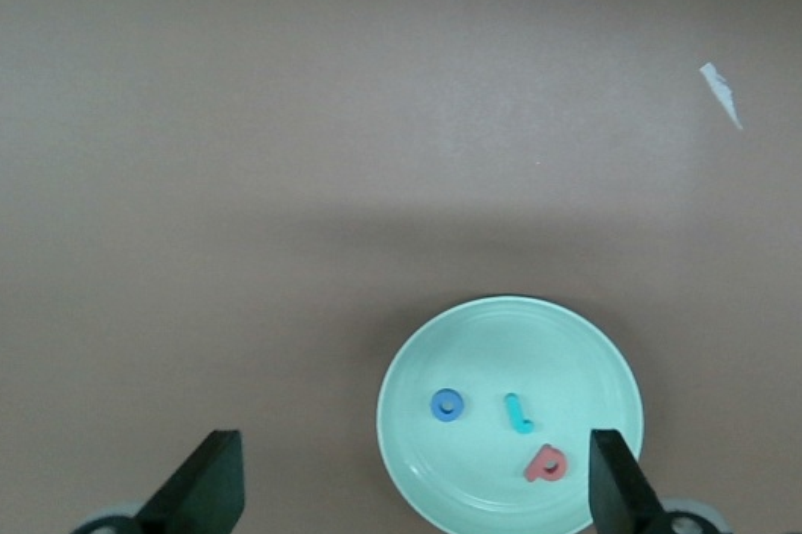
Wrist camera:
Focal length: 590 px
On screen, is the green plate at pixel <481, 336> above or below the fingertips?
Above.
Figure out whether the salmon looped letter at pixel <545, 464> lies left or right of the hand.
Right.
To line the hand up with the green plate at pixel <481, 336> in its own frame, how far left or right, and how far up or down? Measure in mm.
Right by 30 millimeters, down by 52 millimeters.
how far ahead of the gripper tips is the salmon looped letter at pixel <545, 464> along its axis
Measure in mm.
Approx. 283 millimeters.
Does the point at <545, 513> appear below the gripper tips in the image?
Yes.
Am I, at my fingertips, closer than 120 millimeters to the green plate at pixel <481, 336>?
No.
